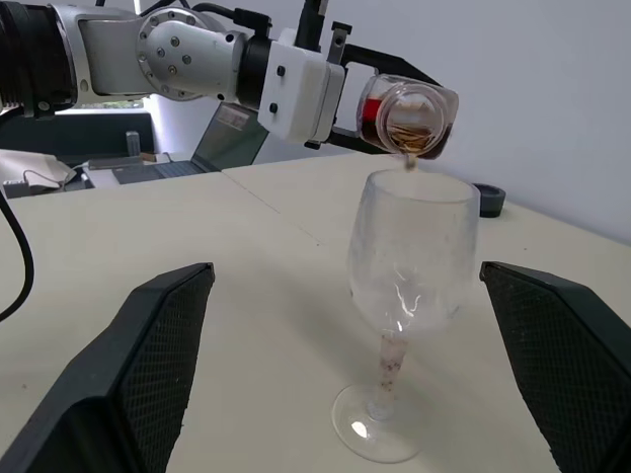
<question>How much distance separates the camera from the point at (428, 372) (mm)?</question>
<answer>322</answer>
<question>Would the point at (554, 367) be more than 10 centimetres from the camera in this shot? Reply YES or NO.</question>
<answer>NO</answer>
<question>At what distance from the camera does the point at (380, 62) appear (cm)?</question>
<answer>23.2</answer>
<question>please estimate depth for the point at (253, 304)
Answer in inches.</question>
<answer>15.4</answer>
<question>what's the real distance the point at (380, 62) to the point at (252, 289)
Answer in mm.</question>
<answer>259</answer>
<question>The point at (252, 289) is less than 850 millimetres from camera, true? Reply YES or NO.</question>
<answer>YES</answer>
